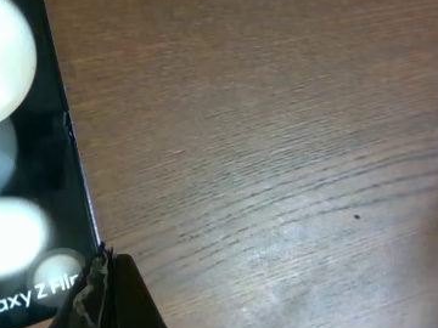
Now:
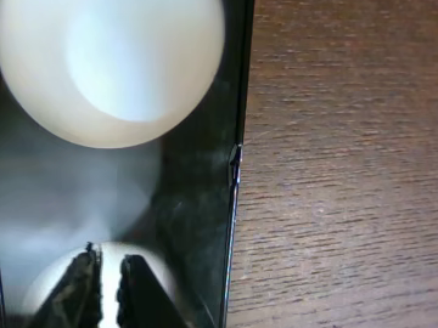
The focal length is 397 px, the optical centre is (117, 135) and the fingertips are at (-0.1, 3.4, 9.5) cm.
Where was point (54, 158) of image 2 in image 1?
out of view
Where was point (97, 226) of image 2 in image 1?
out of view
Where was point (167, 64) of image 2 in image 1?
[1, 67]
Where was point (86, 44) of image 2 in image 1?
out of view
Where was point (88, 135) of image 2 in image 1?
out of view
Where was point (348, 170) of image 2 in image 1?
[162, 117]
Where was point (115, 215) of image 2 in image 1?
out of view
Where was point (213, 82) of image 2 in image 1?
[36, 72]
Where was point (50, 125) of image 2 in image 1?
out of view
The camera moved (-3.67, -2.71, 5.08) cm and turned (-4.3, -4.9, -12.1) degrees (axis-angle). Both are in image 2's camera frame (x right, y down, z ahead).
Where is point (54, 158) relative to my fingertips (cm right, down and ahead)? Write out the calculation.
In image 1: out of view, so can't triangulate
Depth by eye ≈ 10.4 cm
Right of the camera = (x - centre x) · depth / focal length = (54 - 117) · 10.4 / 397 = -1.7 cm
Down from the camera = (y - centre y) · depth / focal length = (158 - 135) · 10.4 / 397 = 0.6 cm
Offset = (right, down, depth) - fingertips = (-1.7, 0.6, 10.4) - (-0.1, 3.4, 9.5) = (-1.6, -2.8, 0.9) cm
Would the fingertips close on that exact spot? no
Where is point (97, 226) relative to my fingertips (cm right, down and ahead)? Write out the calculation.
In image 1: out of view, so can't triangulate
Depth by eye ≈ 11.2 cm
Right of the camera = (x - centre x) · depth / focal length = (97 - 117) · 11.2 / 397 = -0.6 cm
Down from the camera = (y - centre y) · depth / focal length = (226 - 135) · 11.2 / 397 = 2.6 cm
Offset = (right, down, depth) - fingertips = (-0.6, 2.6, 11.2) - (-0.1, 3.4, 9.5) = (-0.5, -0.8, 1.7) cm
Would the fingertips close on that exact spot? no
